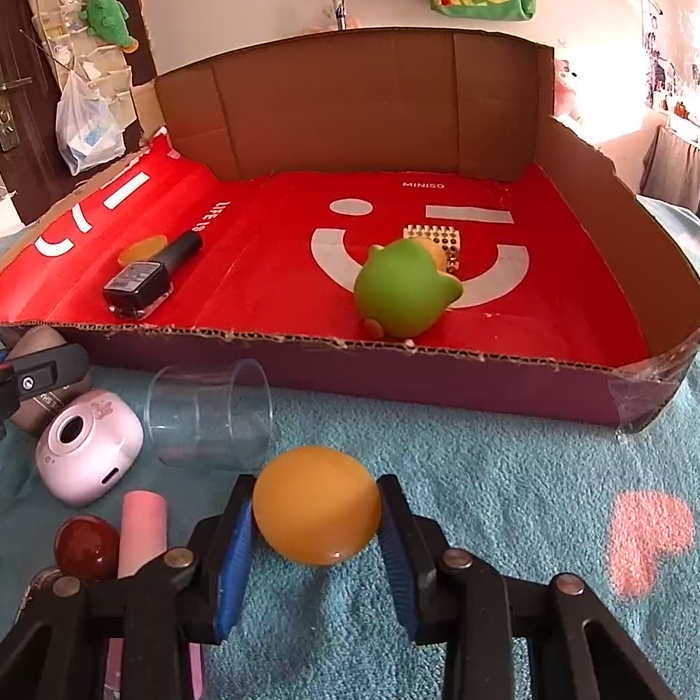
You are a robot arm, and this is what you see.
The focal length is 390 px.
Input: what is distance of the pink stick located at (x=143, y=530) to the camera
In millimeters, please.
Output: 115 mm or so.
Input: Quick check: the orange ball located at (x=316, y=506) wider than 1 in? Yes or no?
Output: yes
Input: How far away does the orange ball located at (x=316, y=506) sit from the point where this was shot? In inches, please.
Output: I'd say 4.1 in.
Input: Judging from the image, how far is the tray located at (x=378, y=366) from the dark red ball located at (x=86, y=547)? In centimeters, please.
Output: My estimate is 11.5 cm.
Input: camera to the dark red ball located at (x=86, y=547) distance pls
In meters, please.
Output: I'd estimate 0.106 m.
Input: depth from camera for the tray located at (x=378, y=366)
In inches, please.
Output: Depth: 4.8 in.
